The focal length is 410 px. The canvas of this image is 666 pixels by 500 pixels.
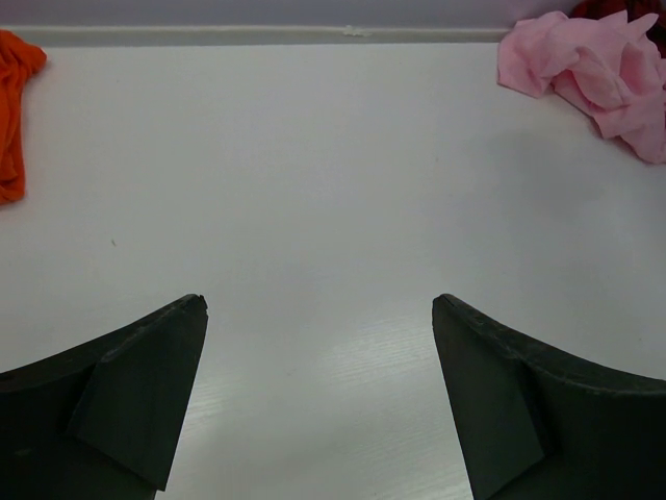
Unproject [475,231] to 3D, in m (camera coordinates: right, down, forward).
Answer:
(0.159, -0.028, 0.466)

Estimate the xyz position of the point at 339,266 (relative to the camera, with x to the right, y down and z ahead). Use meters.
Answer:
(0.004, 0.010, 0.413)

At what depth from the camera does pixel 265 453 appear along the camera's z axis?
0.333 metres

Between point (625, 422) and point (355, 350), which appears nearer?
point (625, 422)

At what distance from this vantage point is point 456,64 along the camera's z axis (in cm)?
57.2

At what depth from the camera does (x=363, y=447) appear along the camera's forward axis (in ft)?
1.151

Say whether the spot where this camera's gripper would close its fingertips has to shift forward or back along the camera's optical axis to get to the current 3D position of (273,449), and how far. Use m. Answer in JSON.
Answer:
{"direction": "forward", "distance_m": 0.186}

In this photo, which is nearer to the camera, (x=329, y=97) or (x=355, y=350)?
(x=355, y=350)

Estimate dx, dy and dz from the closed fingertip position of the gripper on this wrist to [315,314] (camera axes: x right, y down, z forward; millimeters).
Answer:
(-13, 39, 239)

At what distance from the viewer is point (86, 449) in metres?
0.078

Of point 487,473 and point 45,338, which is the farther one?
point 45,338

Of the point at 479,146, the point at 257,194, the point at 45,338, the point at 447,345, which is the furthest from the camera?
the point at 479,146

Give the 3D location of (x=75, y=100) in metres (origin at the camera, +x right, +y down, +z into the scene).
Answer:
(-0.272, -0.162, 0.420)

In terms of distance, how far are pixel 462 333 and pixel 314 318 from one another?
0.278 meters

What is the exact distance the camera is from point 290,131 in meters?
0.464

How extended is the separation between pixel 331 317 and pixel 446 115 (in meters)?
0.315

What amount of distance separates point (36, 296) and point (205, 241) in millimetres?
146

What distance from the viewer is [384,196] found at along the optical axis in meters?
0.457

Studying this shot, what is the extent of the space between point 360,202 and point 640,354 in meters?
0.356

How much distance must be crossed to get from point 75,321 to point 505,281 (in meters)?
0.423

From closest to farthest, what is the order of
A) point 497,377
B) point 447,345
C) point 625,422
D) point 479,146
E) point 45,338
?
point 625,422, point 497,377, point 447,345, point 45,338, point 479,146

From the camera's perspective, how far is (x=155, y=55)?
1.522ft

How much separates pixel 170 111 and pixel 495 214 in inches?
15.27

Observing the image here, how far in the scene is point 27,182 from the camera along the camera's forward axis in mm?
377

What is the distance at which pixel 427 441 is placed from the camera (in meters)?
0.364

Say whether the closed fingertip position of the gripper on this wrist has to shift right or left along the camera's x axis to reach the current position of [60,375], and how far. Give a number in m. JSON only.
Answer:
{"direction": "left", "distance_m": 0.046}

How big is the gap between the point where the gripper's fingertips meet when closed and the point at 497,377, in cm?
7.3
